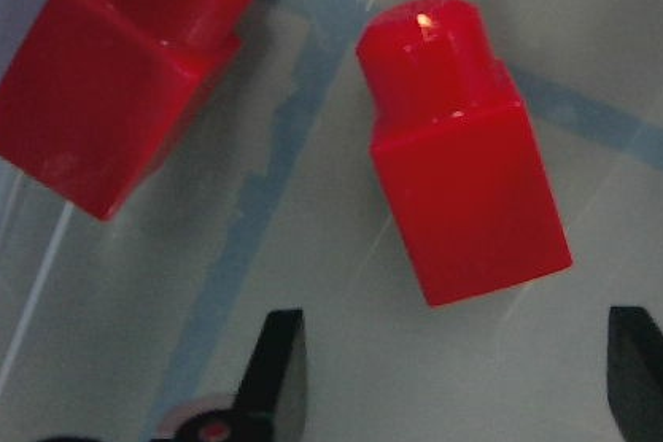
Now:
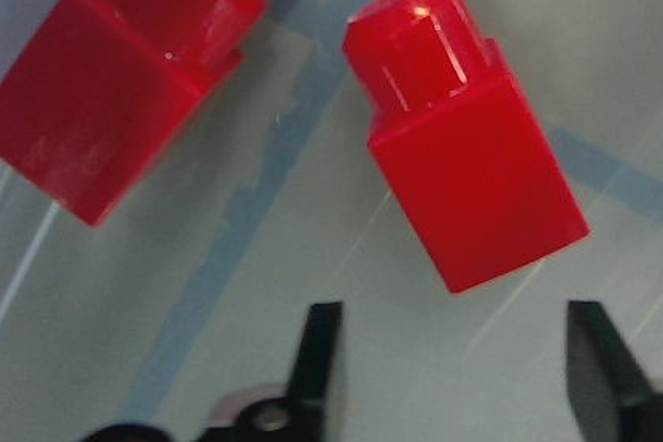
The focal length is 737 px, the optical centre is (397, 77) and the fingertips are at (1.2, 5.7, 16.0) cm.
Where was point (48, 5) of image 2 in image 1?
[40, 1]
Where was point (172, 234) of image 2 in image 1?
[187, 226]
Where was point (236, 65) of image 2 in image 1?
[234, 51]
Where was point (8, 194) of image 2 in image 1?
[22, 199]
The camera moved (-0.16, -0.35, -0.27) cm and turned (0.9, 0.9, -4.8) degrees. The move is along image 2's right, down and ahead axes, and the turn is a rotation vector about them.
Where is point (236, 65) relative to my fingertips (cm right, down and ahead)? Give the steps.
Same point in image 1: (234, 51)
Lens distortion: small
Without the rotation = (234, 51) rotated by (-0.9, -0.9, 4.8) degrees = (224, 48)
Parallax in y = 48 − 65 = -17 px
Pixels from centre = 48 − 77 = -29 px
Depth = (focal length × move down − pixels from centre × move ahead) ÷ parallax = (737 × (-0.35) − (-29) × (-0.27)) ÷ (-17) = (-257.95 − 7.83) ÷ (-17) = -265.78 ÷ (-17) = 15.6 cm
Right of the camera = (x − centre x) × depth ÷ focal length = (236 − 397) × 15.6 ÷ 737 = -3.4 cm
Down from the camera = (y − centre y) × depth ÷ focal length = (65 − 77) × 15.6 ÷ 737 = -0.3 cm
From the fingertips = (right, down, depth) − fingertips = (-3.4, -0.3, 15.6) − (1.2, 5.7, 16.0) = (-4.6, -6.0, -0.4) cm
Would the fingertips close on that exact spot? no
